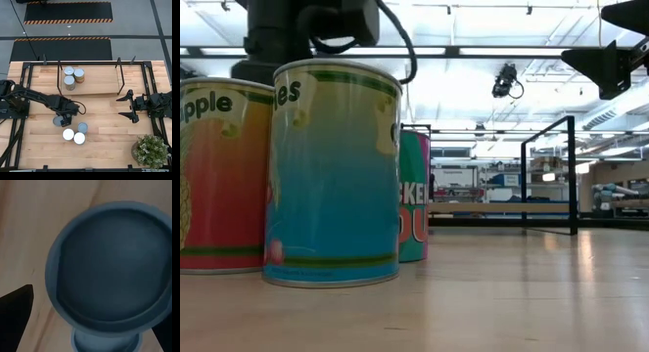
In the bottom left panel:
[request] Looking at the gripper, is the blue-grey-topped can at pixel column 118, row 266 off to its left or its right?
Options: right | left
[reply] right
